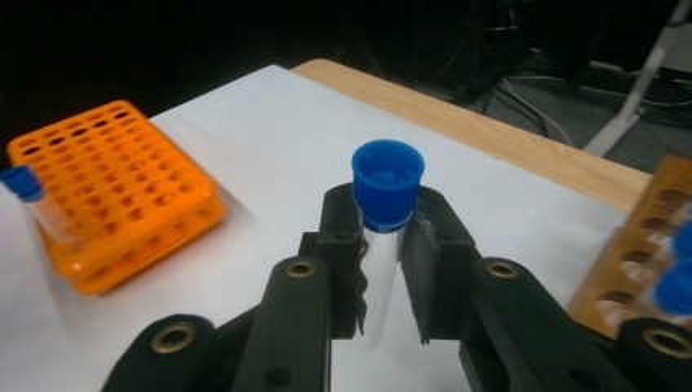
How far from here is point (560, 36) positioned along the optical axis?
154.9 cm

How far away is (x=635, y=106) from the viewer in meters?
1.349

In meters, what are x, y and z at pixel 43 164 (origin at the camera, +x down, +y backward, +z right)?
(-0.030, -0.338, -0.290)

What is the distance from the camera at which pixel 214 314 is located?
26.4 centimetres

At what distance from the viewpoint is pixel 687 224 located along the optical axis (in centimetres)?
14.1

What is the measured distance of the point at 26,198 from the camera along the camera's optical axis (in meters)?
0.217

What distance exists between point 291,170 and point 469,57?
138.3 cm

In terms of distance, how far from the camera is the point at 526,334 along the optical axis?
52mm

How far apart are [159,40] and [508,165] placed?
0.985 m

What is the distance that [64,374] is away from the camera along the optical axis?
0.785ft

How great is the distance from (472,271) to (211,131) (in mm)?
442

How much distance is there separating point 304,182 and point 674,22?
147.0cm

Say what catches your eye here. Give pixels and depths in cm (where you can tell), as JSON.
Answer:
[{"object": "blue cap", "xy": [389, 182]}, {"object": "orange rack", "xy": [98, 191], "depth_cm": 30.1}]

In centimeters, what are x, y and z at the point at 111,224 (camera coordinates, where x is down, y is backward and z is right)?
(2.3, -27.5, -18.2)

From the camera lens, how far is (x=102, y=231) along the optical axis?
10.66 inches

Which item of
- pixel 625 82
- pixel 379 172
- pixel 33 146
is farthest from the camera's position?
pixel 625 82

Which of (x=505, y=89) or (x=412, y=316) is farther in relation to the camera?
(x=505, y=89)

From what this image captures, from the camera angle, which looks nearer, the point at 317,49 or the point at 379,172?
the point at 379,172
